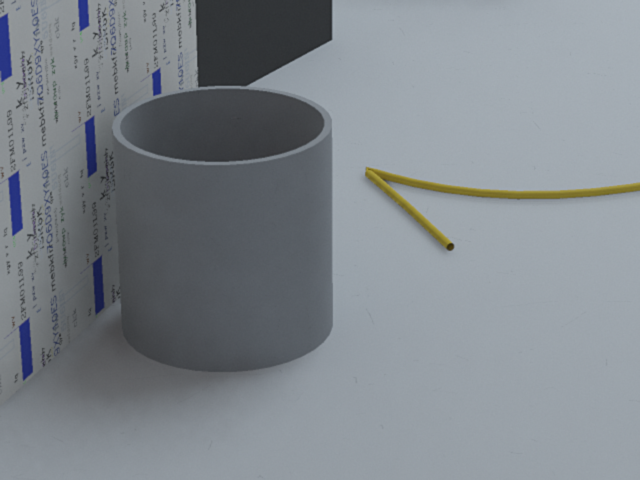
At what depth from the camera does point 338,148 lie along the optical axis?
101.5 cm

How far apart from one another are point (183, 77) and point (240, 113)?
0.177 ft

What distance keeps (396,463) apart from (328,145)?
132 millimetres

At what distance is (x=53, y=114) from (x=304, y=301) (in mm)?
121

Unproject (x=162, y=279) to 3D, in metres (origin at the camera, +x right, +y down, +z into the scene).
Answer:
(-0.060, 0.015, 0.793)

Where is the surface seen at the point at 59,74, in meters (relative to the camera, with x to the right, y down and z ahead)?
(-0.098, -0.063, 0.782)

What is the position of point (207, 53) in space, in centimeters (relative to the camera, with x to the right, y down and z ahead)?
(-5.7, -9.5, 105.7)

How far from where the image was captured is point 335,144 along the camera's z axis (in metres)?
1.020

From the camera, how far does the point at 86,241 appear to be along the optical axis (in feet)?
2.705

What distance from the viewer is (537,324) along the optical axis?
83.8 centimetres

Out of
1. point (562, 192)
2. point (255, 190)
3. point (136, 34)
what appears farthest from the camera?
point (562, 192)

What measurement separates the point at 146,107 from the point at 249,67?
0.892 ft

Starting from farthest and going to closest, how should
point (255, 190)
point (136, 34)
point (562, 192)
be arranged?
point (562, 192) > point (136, 34) > point (255, 190)

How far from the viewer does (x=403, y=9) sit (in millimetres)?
1215

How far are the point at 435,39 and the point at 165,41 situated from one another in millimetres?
327

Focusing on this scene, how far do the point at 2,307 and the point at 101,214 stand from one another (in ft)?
0.266

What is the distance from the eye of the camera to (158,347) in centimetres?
80.7

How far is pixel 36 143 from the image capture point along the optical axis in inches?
30.43

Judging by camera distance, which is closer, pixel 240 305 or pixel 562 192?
pixel 240 305

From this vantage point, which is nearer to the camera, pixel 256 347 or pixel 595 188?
pixel 256 347

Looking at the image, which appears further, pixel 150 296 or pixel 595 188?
pixel 595 188

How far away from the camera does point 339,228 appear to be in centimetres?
92.7

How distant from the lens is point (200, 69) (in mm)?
1055
